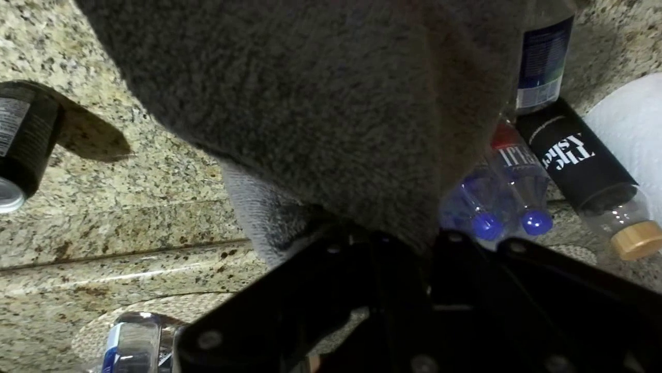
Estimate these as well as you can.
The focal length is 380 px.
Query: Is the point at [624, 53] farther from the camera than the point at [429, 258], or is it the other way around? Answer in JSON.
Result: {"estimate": "point at [624, 53]"}
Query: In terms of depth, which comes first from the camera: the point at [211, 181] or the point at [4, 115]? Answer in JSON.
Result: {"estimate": "point at [4, 115]"}
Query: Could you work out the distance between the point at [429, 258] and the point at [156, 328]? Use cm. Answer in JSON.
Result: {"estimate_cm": 55}
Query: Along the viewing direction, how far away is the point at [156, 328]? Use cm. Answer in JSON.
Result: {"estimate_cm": 56}
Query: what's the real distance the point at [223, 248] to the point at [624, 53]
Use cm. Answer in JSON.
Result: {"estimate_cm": 59}
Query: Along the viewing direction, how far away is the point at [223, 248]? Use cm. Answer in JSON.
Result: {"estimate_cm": 51}
